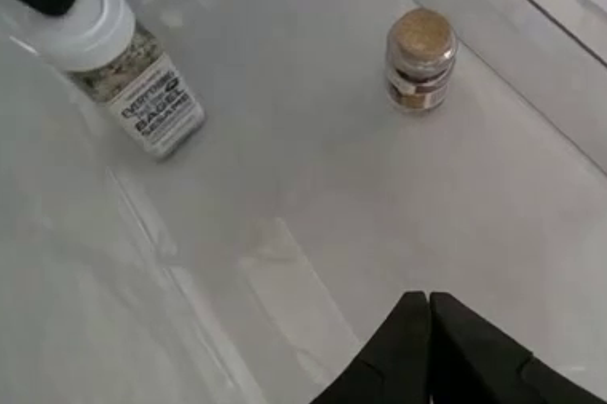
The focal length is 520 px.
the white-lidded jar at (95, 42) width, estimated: 4.1 cm.
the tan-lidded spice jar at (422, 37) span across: 3.7 cm.
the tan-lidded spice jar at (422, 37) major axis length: 6.2 cm.
